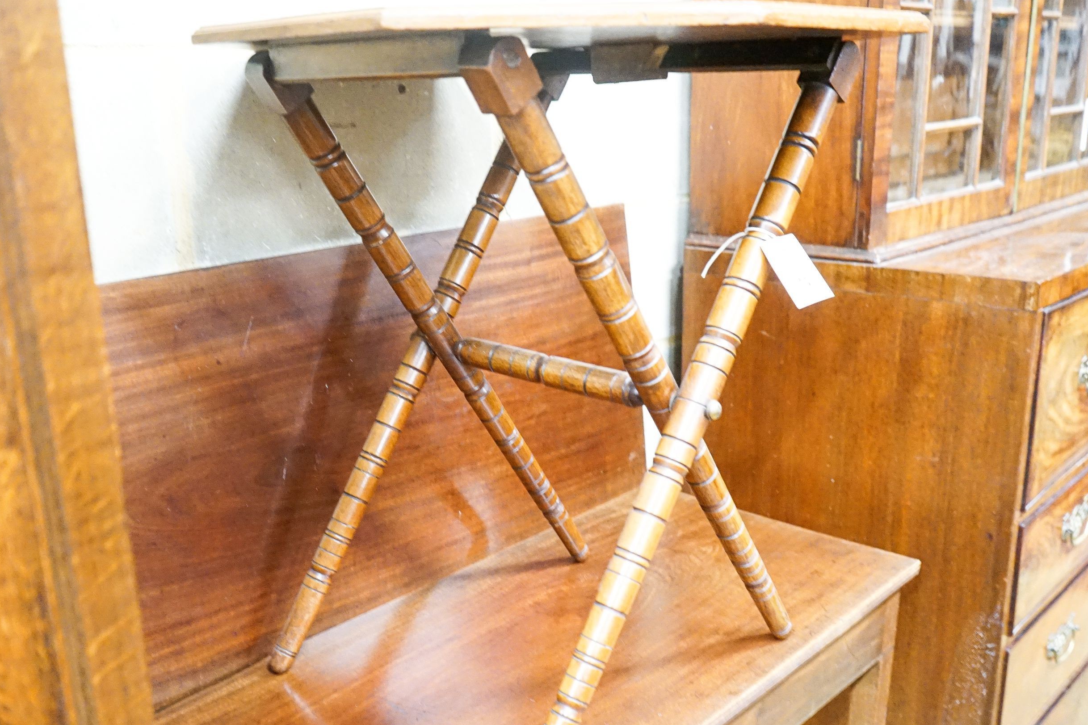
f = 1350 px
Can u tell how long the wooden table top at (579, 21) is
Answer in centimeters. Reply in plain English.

In the real world, the longest dimension of the wooden table top at (579, 21) is about 56.8 centimeters.

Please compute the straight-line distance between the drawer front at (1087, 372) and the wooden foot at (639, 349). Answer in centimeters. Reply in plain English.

The estimated distance from the wooden foot at (639, 349) to the drawer front at (1087, 372) is 83.1 centimeters.

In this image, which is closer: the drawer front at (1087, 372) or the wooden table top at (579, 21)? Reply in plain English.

The drawer front at (1087, 372) and the wooden table top at (579, 21) differ in depth, and the closer of them is the wooden table top.

